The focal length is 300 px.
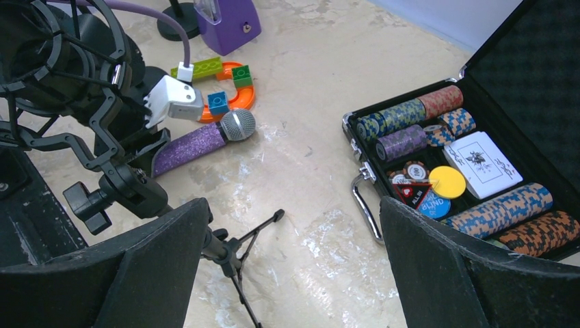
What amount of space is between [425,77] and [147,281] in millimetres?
569

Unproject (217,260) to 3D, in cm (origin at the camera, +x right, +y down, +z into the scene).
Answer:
(-8.2, 9.8, 31.3)

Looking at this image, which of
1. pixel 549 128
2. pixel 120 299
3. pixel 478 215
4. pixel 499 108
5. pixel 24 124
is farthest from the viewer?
pixel 24 124

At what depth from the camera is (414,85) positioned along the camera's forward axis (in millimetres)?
535

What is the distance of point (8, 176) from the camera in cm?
48.5

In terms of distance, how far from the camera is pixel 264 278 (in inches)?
15.77

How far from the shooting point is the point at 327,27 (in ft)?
2.025

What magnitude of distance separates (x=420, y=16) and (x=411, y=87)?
197 millimetres

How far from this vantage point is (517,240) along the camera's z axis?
35.9 centimetres

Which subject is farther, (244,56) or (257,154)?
(244,56)

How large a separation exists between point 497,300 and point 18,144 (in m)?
0.424

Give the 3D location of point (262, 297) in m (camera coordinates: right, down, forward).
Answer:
(-0.044, 0.171, 0.390)

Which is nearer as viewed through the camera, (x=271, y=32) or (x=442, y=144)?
(x=442, y=144)

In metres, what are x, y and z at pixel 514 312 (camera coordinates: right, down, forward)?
(0.046, 0.031, 0.062)

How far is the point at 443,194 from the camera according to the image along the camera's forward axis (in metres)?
0.413

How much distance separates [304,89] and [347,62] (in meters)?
0.105

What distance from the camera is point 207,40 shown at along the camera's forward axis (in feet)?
1.956

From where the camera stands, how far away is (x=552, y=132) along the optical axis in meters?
0.399

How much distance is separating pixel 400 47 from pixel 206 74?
0.379 meters

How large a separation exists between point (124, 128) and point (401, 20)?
565mm

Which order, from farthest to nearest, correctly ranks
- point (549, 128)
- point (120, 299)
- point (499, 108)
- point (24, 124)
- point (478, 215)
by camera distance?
point (24, 124) > point (499, 108) > point (549, 128) > point (478, 215) > point (120, 299)

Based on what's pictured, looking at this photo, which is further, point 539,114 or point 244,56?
point 244,56

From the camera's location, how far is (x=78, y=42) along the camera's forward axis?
257 millimetres
